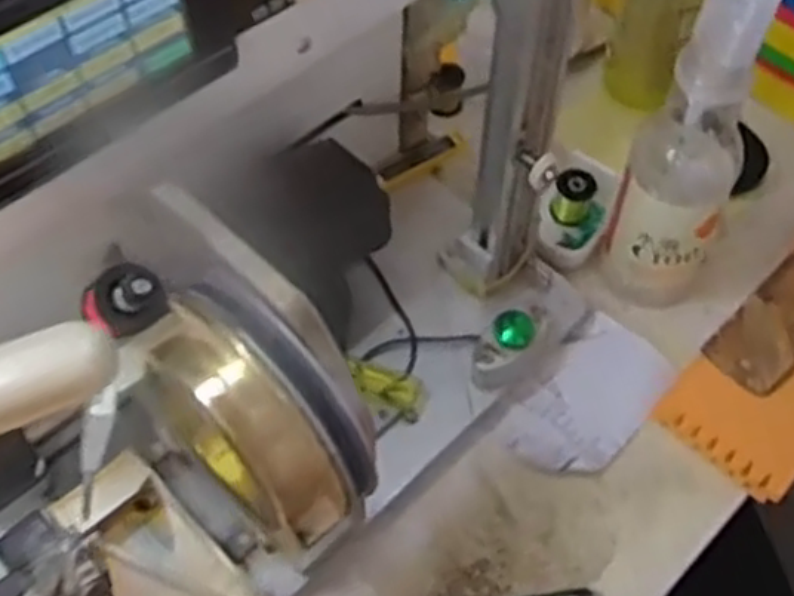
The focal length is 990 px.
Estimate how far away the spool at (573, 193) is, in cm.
66.1
